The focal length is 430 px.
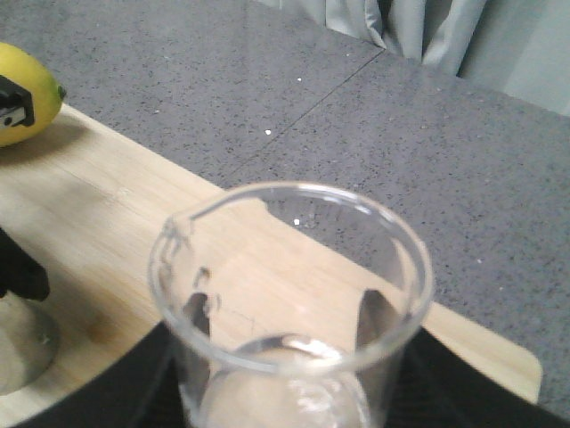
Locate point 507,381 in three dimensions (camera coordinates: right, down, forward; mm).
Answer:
(102, 82, 204)

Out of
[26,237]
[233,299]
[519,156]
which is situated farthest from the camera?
[519,156]

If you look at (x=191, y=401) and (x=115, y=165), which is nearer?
(x=191, y=401)

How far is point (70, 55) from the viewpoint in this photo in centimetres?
40.5

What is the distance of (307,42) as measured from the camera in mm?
493

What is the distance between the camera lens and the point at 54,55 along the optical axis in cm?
40.2

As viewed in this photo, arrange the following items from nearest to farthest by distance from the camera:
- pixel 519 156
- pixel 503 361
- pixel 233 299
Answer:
pixel 233 299 → pixel 503 361 → pixel 519 156

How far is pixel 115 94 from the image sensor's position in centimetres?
36.9

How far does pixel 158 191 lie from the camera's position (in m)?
0.268

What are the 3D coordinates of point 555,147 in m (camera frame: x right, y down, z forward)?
(0.240, -0.051, 0.395)

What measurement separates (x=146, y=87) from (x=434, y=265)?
278 mm

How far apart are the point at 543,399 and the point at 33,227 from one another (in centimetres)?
27.9

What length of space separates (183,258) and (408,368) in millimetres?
55

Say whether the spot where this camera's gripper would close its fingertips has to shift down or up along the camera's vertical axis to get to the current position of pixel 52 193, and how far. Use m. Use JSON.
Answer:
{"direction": "up", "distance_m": 0.038}

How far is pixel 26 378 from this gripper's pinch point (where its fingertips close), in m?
0.128

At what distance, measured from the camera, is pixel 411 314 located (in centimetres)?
13.2

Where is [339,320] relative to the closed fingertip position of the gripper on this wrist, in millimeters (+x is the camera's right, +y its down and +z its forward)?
(13, 0, 1)

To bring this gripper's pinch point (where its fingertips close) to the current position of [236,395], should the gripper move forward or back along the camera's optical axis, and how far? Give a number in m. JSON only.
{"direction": "back", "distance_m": 0.030}

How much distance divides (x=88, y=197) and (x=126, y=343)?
10.1 cm

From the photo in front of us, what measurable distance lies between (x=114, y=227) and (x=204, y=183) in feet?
0.199

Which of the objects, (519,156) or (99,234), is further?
(519,156)

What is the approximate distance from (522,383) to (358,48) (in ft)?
1.283

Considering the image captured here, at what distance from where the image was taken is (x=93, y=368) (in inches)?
7.37

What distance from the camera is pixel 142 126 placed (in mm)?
343

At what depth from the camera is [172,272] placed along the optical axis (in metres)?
0.095

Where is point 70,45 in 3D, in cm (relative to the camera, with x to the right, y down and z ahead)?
(-20.7, -15.2, 41.9)

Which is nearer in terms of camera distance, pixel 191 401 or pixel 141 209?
pixel 191 401
